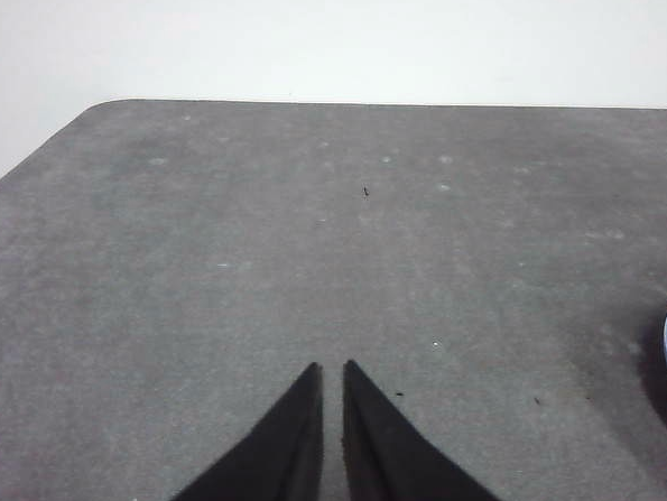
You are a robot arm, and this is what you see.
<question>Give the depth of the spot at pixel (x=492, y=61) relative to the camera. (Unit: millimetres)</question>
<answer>684 millimetres</answer>
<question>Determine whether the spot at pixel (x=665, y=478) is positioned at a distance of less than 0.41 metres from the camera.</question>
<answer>Yep</answer>
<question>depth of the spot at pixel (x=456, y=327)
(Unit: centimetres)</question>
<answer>31.6 centimetres</answer>
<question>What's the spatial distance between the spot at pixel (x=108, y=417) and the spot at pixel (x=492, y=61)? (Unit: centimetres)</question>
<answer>63.5 centimetres</answer>
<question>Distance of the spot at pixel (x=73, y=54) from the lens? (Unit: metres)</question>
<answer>0.661 metres</answer>
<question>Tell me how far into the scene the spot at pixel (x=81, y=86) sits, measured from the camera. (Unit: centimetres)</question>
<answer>68.2 centimetres</answer>
